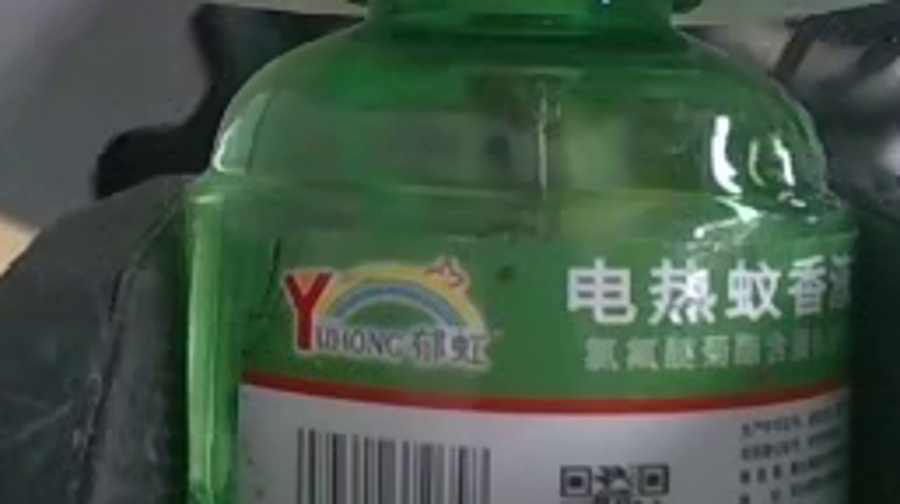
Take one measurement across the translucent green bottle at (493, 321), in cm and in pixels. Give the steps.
Physical span ≈ 4.0 cm
Opposite edges: (194, 314), (845, 331)
Span in pixels = √((845 - 194)² + (331 - 314)²) = 651 px
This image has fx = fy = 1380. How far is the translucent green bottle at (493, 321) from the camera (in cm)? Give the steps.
Depth = focal length × physical span / span in pixels = 1380 × 4.0 / 651 = 8.5 cm
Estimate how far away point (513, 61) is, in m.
0.082
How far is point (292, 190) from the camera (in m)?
0.084
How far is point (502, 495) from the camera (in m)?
0.076
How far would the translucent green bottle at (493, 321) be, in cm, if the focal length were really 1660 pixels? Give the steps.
Depth = focal length × physical span / span in pixels = 1660 × 4.0 / 651 = 10.2 cm
